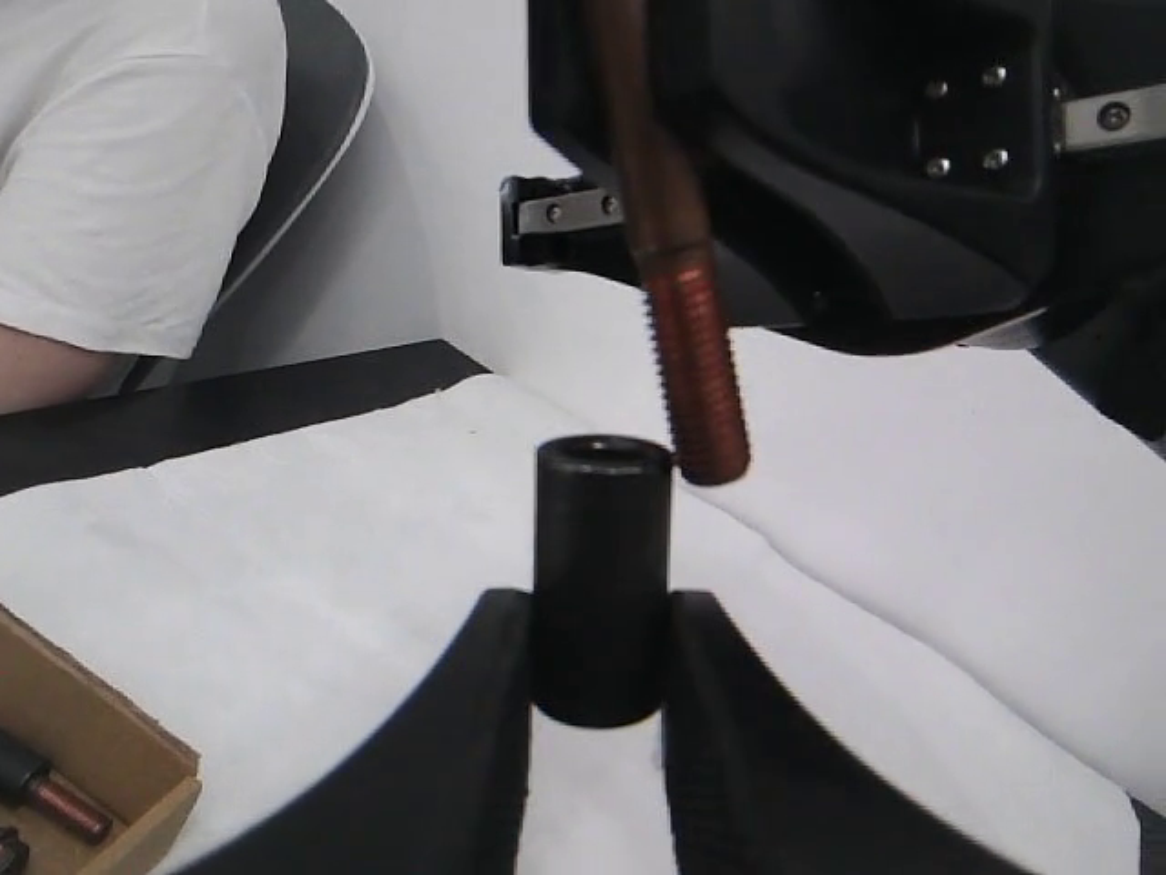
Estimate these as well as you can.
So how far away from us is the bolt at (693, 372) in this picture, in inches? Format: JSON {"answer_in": 4.1}
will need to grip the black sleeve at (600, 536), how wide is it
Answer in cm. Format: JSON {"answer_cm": 1.6}
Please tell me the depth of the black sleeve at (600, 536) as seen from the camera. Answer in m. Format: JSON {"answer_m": 0.106}
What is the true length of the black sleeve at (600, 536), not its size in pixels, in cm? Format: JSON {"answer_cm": 3.5}
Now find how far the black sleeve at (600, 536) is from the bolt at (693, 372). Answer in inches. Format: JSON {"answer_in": 0.9}
